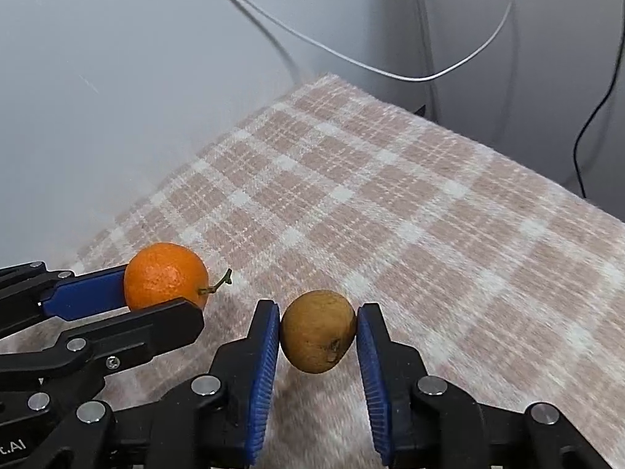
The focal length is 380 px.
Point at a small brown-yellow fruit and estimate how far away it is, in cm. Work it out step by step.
Location: (318, 331)
Endpoints: (283, 313), (349, 347)
Size in pixels = sqrt((349 - 283)**2 + (347 - 313)**2) = 74 px
True size ~ 2.4 cm
Depth = focal length * true size / size in pixels = 380 * 2.4 / 74 = 12.3 cm
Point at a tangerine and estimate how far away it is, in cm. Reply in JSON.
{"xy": [163, 281], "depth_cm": 13.6}
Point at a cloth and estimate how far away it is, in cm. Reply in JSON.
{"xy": [495, 272], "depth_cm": 15.5}
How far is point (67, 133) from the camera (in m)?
0.20
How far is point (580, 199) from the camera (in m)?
0.17
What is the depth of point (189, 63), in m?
0.24
